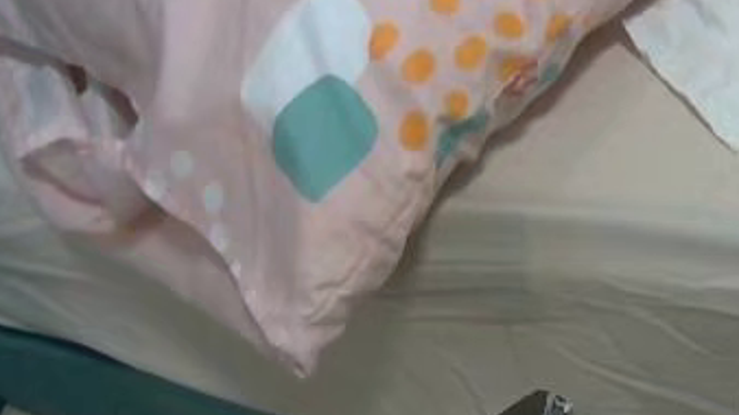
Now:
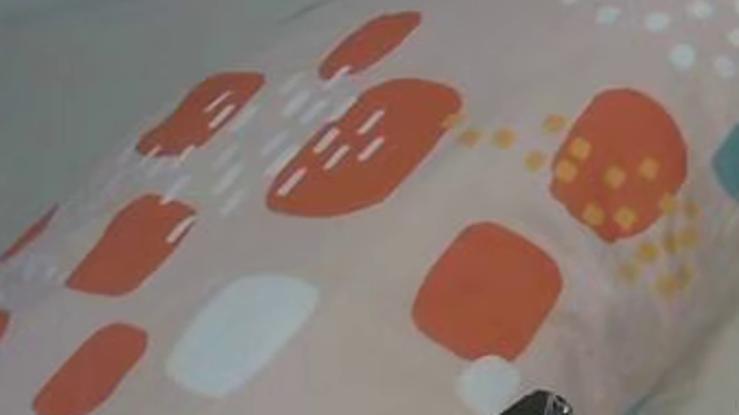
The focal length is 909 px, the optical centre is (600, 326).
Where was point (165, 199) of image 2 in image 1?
out of view
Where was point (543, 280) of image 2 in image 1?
out of view
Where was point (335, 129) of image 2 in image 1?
out of view
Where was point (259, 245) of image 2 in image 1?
out of view
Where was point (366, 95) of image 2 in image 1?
out of view
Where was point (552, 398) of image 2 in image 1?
on the gripper
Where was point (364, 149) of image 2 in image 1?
out of view
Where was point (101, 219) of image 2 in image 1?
out of view
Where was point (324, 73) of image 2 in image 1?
out of view
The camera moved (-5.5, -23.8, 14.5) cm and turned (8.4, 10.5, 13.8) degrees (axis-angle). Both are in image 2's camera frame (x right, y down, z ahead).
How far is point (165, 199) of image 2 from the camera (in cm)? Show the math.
In image 1: out of view, so can't triangulate
Depth by eye ≈ 41.2 cm
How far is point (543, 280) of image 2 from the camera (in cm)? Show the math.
In image 1: out of view, so can't triangulate
Depth by eye ≈ 36.5 cm
